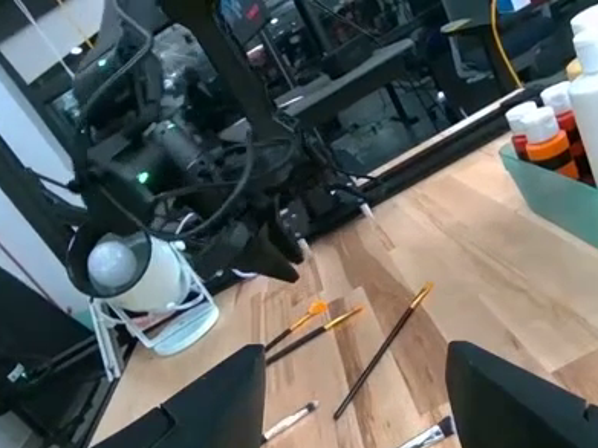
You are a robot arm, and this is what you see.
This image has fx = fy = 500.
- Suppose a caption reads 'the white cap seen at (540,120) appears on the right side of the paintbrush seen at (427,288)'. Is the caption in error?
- No.
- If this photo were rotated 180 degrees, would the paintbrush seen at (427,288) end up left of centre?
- Yes.
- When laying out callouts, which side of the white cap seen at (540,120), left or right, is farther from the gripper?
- Right.
